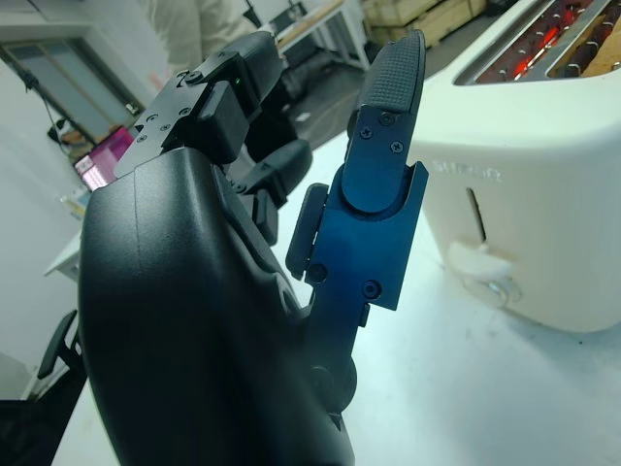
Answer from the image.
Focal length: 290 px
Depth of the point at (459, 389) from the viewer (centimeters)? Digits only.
18.7
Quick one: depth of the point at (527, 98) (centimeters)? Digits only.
12.1
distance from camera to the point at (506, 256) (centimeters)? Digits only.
15.3
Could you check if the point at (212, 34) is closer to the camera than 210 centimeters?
Yep
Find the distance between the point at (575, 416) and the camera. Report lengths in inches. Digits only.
5.8
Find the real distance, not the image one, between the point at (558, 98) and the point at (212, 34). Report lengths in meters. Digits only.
1.183
